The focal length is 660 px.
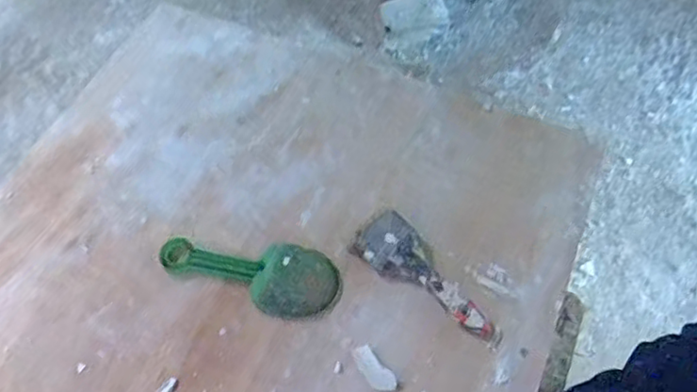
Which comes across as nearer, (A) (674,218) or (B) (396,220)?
(B) (396,220)

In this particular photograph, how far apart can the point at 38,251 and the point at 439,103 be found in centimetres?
48.7

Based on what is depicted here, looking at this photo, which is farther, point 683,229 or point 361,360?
point 683,229

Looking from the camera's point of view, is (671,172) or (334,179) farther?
(671,172)

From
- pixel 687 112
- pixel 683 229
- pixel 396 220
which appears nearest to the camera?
pixel 396 220

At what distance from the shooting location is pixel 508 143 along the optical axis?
0.767m

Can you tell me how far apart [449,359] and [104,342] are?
0.333 m

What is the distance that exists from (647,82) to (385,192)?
4.798 ft

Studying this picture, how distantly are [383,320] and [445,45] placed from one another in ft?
5.009

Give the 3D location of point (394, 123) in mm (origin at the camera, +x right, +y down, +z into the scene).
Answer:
(55, -87, 793)

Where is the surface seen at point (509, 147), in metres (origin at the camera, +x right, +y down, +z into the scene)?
(0.187, -0.057, 0.765)

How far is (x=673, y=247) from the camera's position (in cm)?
159.2

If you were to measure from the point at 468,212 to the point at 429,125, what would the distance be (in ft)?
0.456

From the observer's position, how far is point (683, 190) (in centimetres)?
167.8

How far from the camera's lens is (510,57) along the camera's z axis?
1949mm

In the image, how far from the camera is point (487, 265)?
2.207 feet

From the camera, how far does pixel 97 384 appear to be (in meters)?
0.613

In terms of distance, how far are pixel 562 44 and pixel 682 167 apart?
50.0 cm

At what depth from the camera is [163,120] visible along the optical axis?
30.74 inches

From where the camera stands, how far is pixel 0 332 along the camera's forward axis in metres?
0.635

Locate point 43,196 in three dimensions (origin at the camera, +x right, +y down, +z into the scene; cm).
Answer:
(-33.5, 0.1, 72.2)

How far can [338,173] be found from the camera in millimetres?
744

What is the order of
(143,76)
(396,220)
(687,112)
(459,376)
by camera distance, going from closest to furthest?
1. (459,376)
2. (396,220)
3. (143,76)
4. (687,112)
